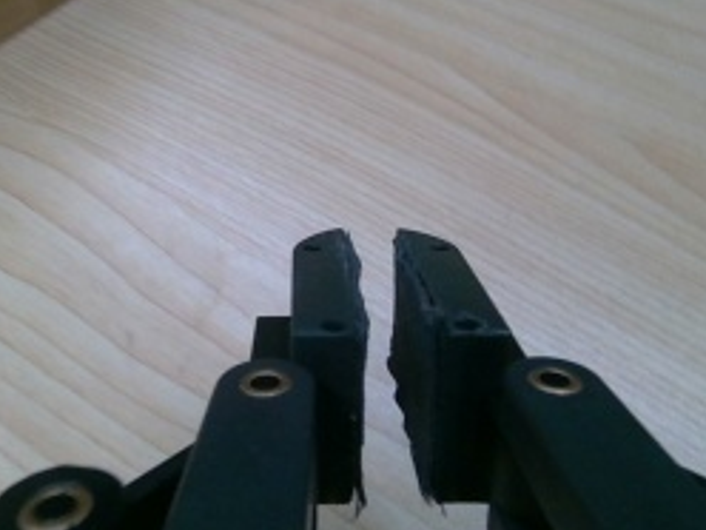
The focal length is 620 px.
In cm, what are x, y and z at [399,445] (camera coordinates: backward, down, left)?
(-13.6, 3.9, -1.0)

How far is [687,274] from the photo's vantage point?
0.16 meters

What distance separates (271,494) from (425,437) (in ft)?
0.10

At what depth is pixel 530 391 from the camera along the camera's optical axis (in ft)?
0.23

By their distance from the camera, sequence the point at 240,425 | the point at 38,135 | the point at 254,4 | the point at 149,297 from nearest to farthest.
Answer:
the point at 240,425 → the point at 149,297 → the point at 38,135 → the point at 254,4

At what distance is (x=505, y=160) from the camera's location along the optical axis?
0.18 m

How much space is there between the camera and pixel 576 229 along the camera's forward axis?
0.17 metres

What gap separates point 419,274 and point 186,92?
13.7cm

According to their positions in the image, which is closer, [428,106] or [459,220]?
[459,220]

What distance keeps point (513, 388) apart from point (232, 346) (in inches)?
3.55

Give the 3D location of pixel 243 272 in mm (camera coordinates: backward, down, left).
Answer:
(-159, 2, 28)

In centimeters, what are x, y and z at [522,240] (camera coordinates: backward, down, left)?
(-16.6, -0.7, -4.5)

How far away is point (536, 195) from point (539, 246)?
18mm

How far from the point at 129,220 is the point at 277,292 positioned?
0.05 meters

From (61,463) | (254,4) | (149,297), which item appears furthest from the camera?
(254,4)

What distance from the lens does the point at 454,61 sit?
0.678 feet

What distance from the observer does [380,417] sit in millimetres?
133

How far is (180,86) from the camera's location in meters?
0.20

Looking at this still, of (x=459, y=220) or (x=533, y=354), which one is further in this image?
(x=459, y=220)

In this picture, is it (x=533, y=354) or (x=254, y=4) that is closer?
(x=533, y=354)

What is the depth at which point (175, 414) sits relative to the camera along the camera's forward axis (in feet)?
0.45

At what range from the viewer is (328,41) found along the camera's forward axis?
0.21 metres

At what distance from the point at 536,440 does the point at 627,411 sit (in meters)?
0.01
